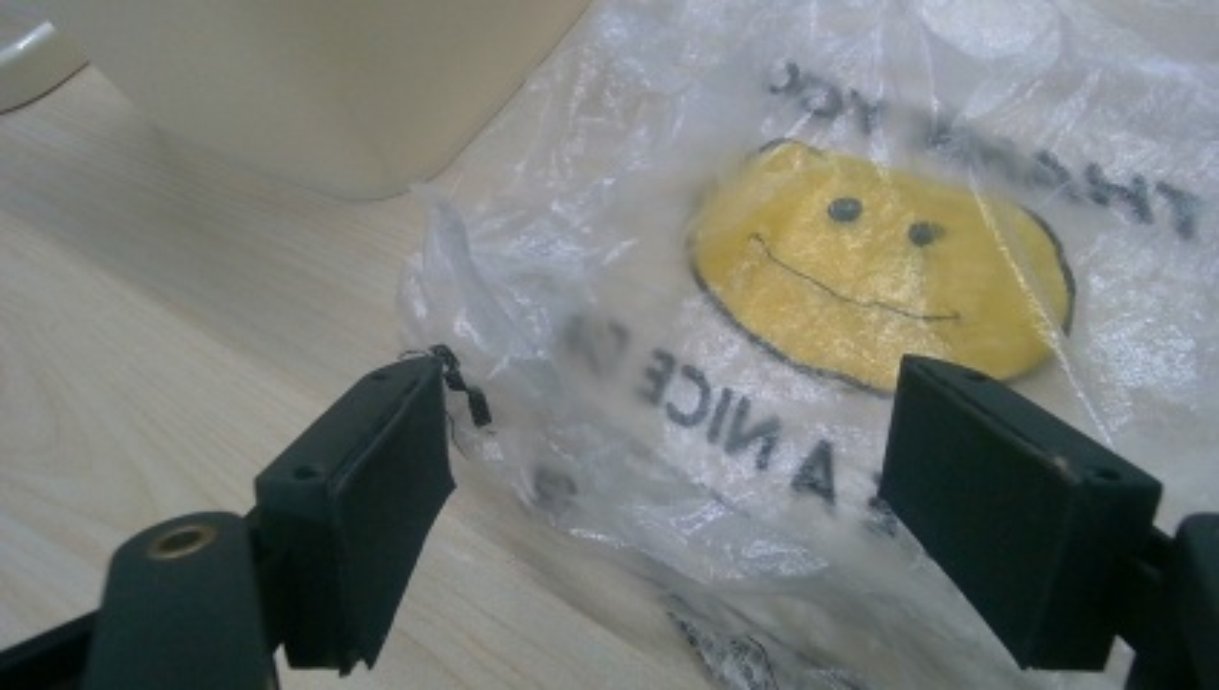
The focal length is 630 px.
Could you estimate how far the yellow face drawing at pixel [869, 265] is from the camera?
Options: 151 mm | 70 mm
151 mm
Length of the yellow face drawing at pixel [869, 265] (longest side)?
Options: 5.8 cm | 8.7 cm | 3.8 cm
8.7 cm
